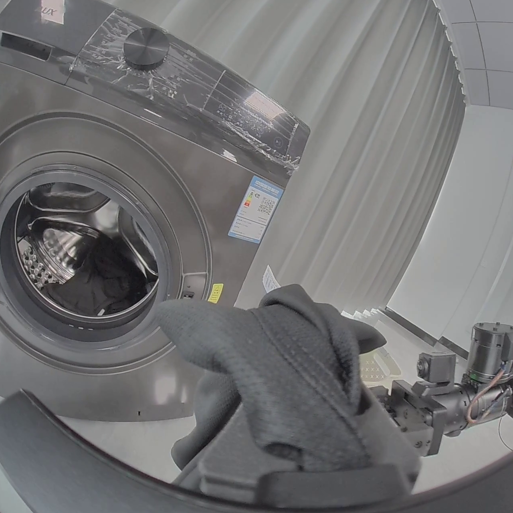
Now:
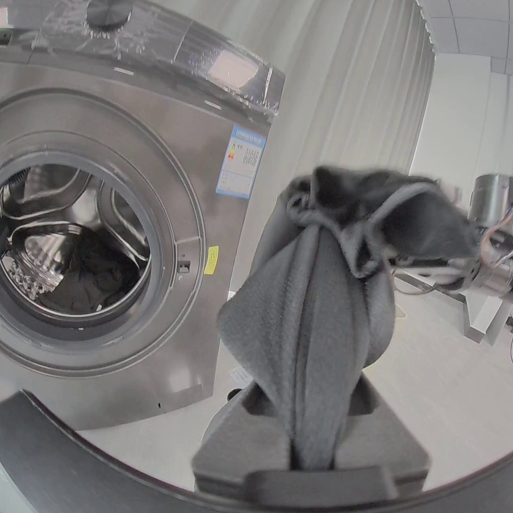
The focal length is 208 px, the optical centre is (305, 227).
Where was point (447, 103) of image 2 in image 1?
[473, 156]
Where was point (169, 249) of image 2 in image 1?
[176, 279]
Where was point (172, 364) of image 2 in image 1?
[160, 378]
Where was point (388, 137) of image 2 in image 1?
[410, 187]
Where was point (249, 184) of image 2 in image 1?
[261, 230]
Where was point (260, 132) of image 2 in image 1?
[279, 183]
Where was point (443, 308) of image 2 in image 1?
hidden
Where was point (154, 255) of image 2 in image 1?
[162, 281]
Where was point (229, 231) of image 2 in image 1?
[235, 271]
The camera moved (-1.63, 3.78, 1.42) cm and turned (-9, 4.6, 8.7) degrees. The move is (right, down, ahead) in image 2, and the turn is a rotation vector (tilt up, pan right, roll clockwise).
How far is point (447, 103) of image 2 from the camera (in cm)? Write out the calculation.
Match in image 1: (473, 156)
Lens distortion: too large to triangulate
Depth ≈ 194.6 cm
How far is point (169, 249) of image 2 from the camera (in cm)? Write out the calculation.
Match in image 1: (176, 279)
Lens distortion: too large to triangulate
Depth ≈ 29.6 cm
